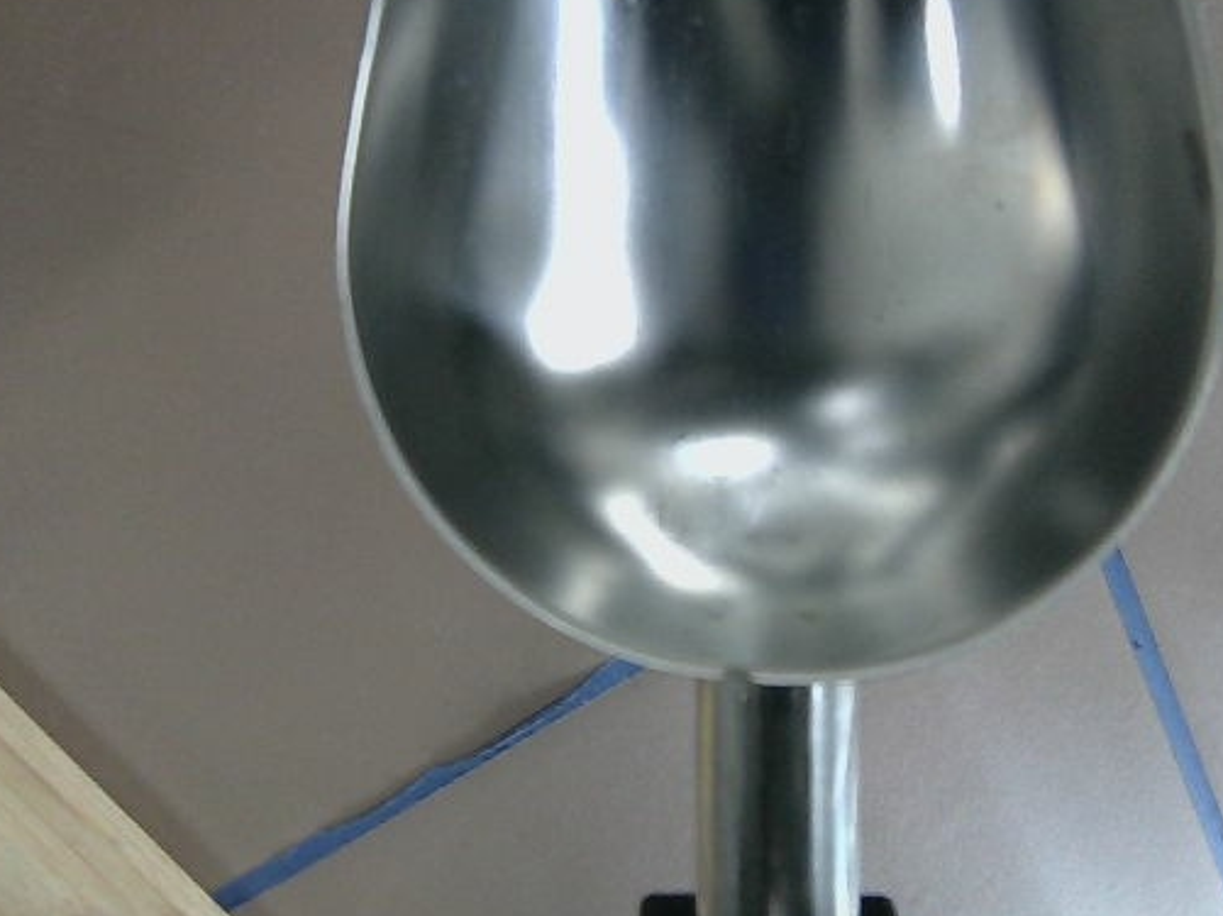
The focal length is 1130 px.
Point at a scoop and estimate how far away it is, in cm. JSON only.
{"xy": [779, 221], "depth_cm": 10.4}
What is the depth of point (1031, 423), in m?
0.10
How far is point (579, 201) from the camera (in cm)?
10.5
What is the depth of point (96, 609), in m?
0.34
